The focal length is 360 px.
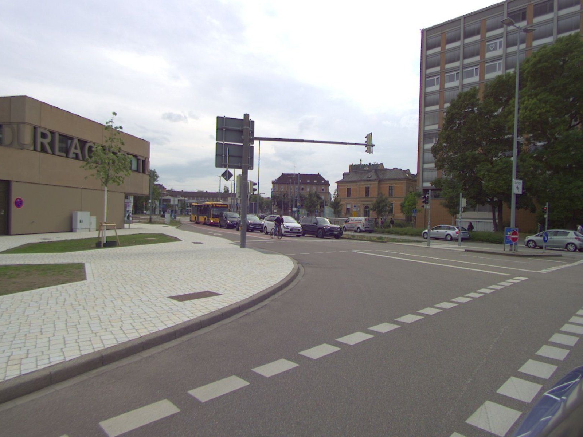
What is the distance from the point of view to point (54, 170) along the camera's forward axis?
2112 centimetres

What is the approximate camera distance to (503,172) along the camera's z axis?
36.8m

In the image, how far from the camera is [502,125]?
38.6 meters

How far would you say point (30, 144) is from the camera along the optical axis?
1945 cm

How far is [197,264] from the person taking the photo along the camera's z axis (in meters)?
10.5

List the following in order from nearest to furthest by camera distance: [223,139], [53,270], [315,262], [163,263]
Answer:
[53,270] < [163,263] < [315,262] < [223,139]

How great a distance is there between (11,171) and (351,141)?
18470 millimetres

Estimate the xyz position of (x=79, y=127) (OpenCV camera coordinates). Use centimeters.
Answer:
(-1417, -585, 2319)

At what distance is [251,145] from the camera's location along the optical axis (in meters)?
17.6

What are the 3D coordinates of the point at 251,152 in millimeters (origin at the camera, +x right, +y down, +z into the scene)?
(-1975, -3136, 17623)

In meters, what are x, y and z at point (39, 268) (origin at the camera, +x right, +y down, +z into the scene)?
(-6.82, 1.31, 9.34)

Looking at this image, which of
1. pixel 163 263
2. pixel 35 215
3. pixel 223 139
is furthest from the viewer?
pixel 35 215

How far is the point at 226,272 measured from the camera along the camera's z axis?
903 centimetres

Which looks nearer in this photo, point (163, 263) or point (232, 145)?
point (163, 263)

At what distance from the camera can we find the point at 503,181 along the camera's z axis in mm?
36370

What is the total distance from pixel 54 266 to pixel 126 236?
1159 cm

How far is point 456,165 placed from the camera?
43310 millimetres

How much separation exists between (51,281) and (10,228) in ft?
47.8

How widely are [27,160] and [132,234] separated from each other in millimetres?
7059

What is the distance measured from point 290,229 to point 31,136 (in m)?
17.8

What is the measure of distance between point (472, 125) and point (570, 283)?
34952mm

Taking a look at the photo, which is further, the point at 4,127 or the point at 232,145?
the point at 4,127

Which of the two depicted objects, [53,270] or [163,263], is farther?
[163,263]
